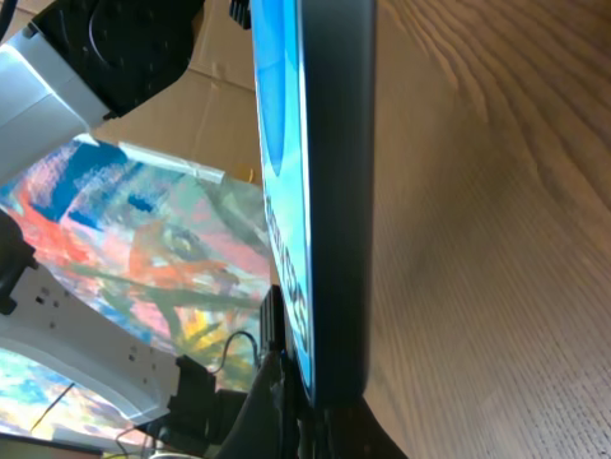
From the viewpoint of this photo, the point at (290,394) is 76mm away.
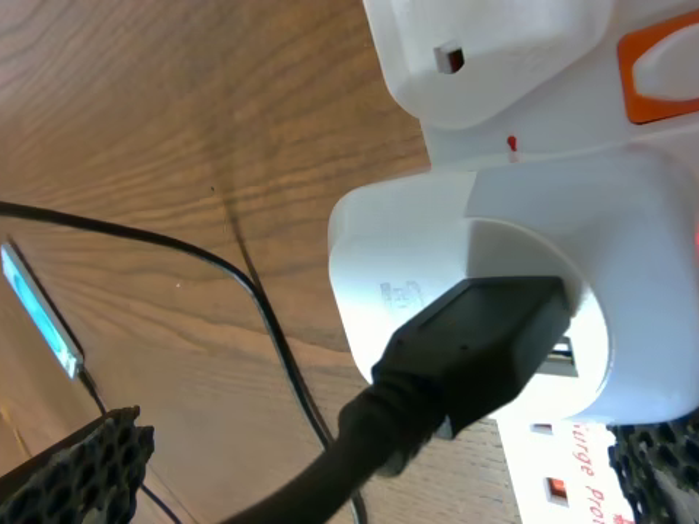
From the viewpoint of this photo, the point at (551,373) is 73mm away.
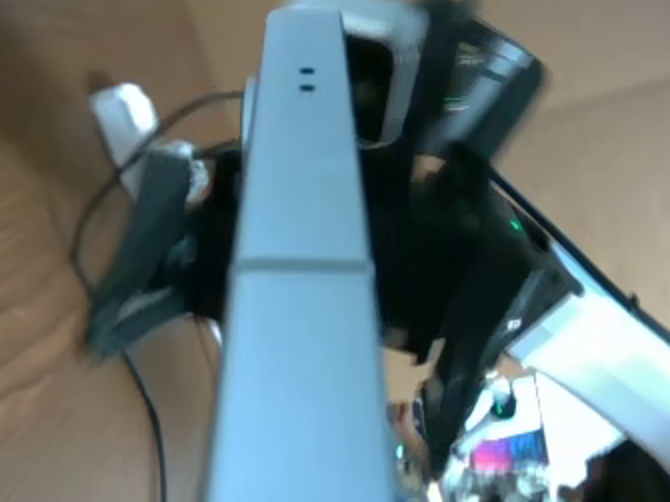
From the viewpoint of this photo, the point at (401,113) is 213mm away.
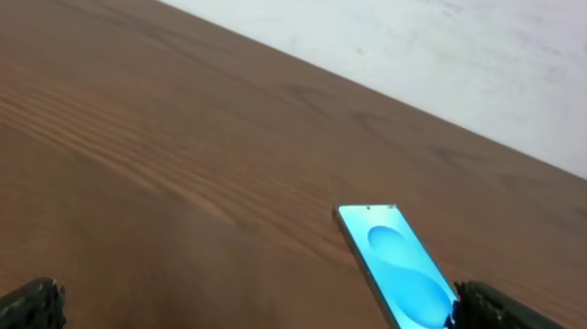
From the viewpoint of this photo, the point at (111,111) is 371mm away.
